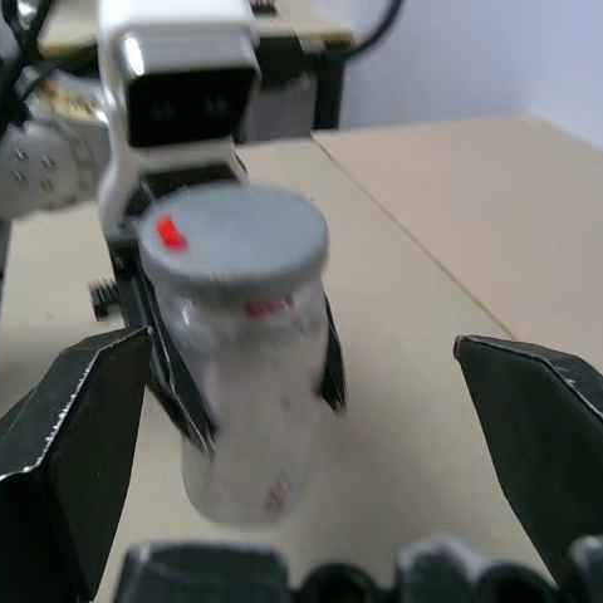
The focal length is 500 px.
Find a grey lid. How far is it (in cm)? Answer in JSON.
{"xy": [254, 241], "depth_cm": 12.0}
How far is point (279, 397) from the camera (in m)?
0.134
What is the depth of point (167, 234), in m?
0.125
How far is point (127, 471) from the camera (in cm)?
8.7
